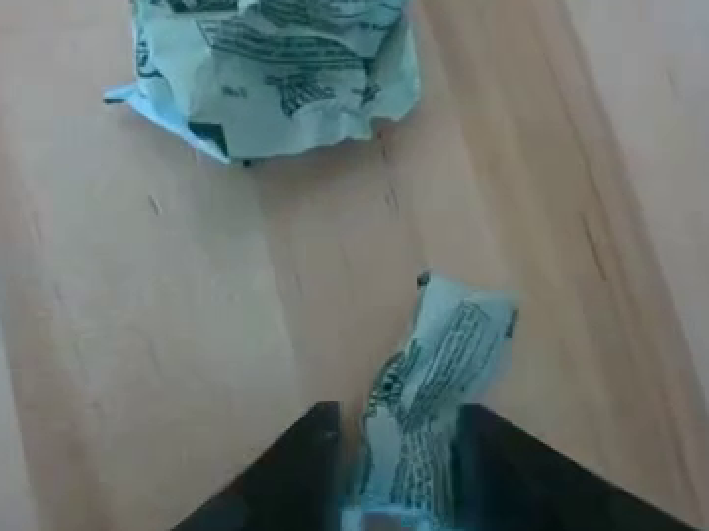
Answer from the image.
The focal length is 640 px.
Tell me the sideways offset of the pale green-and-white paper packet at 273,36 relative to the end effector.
Left by 0.9 inches.
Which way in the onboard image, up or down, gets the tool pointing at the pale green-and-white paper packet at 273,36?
Up.
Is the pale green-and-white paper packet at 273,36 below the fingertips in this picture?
No.
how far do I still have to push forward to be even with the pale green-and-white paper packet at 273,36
About 0.7 inches.
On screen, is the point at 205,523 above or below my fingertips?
Below.
